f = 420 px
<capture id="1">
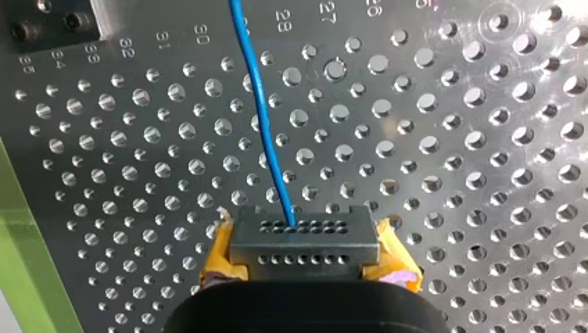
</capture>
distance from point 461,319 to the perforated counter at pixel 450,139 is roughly 10.4 centimeters
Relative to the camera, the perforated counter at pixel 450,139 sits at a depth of 19.5 centimeters.
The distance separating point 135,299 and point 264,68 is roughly 17.2 centimeters.
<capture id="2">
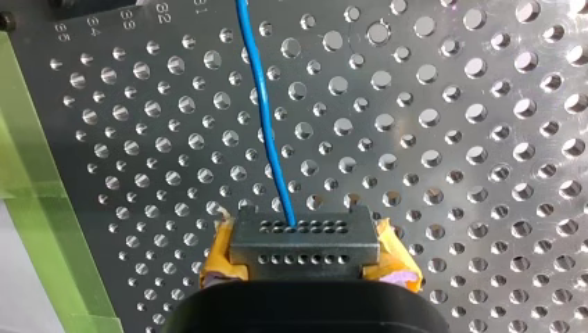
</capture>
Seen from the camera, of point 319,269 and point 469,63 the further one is point 469,63.
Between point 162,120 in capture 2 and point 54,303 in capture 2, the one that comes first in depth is point 162,120 in capture 2.
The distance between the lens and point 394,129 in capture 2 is 20.0 centimeters.
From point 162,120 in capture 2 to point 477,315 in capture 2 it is 20.1 centimeters.
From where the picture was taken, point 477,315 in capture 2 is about 22.9 centimeters away.
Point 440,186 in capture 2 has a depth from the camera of 20.5 centimeters.
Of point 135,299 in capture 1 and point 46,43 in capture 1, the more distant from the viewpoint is point 135,299 in capture 1.
